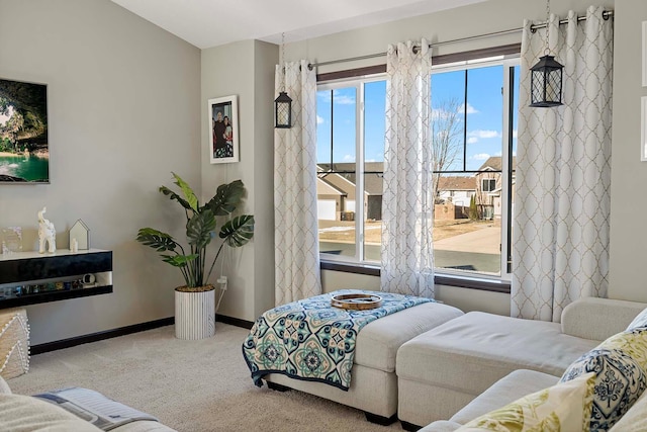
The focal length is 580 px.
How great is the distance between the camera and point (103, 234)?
4762 mm

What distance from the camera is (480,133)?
14.1 ft

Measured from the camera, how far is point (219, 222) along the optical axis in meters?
5.28

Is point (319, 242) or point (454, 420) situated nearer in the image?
point (454, 420)

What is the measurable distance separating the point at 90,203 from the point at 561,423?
4.23m

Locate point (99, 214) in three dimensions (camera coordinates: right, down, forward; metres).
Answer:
(-1.83, -0.01, 4.73)

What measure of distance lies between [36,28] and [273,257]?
260 centimetres

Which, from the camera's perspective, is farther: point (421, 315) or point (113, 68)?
point (113, 68)

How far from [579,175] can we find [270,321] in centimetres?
208

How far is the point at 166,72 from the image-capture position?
5.15 meters

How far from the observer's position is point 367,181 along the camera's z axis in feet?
16.0

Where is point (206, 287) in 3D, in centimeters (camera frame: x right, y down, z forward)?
(-99, 61, 492)

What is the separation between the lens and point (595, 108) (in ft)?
11.3

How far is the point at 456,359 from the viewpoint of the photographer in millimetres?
2805

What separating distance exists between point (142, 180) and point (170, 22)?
1.37 meters

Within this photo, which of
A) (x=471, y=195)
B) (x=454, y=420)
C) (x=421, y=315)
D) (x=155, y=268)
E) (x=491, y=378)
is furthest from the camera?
(x=155, y=268)

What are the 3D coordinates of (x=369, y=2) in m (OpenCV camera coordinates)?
(0.33, -1.51, 4.10)

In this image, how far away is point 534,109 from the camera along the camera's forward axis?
12.1 ft

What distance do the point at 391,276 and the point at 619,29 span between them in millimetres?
2206

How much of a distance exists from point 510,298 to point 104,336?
3208mm

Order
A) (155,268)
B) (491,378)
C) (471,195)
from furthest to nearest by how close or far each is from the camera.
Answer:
(155,268) > (471,195) > (491,378)

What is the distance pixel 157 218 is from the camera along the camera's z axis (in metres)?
5.15

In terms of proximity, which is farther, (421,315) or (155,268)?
(155,268)
